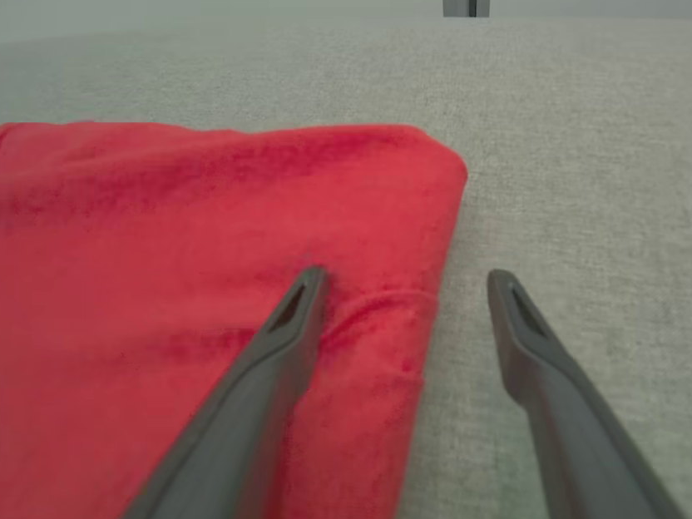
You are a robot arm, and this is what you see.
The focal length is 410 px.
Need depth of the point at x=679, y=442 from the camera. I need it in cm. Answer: 9
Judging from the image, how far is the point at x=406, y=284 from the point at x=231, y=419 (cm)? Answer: 5
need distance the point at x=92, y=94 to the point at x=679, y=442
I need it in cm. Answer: 34
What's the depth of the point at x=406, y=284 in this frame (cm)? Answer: 10
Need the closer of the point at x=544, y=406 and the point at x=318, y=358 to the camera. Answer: point at x=544, y=406
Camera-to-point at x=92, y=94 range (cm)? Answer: 27
